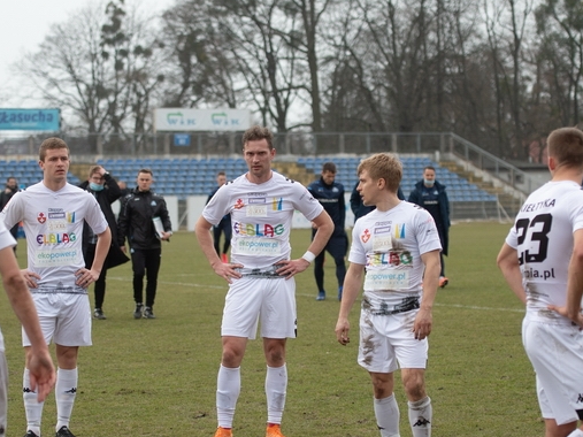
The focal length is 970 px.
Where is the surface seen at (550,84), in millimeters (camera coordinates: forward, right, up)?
(65026, 17133, 8853)

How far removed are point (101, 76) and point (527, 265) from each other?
6062 centimetres

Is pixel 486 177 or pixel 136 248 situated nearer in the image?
pixel 136 248

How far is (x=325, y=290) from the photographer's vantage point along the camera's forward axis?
18.3m

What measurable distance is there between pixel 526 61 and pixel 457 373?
57644mm

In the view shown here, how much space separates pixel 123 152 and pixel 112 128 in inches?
490

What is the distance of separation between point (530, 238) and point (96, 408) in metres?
4.70

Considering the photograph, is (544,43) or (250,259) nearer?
(250,259)

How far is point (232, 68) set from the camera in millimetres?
58866

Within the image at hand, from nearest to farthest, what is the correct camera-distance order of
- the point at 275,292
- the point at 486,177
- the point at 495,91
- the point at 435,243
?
the point at 435,243 < the point at 275,292 < the point at 486,177 < the point at 495,91

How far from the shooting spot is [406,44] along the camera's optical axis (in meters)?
60.6

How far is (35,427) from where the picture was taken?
6.85 metres

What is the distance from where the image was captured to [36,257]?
711cm

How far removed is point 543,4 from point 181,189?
28.6 meters

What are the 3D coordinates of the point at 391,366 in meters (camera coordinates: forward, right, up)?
(5.99, 0.62, -0.92)

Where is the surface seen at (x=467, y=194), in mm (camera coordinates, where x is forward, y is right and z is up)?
(51480, 9296, 1233)

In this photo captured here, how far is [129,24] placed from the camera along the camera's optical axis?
6379cm

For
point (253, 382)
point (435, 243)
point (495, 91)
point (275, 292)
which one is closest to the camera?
point (435, 243)

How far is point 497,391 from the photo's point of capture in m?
8.54

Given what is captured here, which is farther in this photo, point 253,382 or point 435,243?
point 253,382

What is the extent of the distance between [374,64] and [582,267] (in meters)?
57.5

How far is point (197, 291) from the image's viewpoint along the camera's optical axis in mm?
18549

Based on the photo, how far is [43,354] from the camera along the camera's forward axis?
412cm
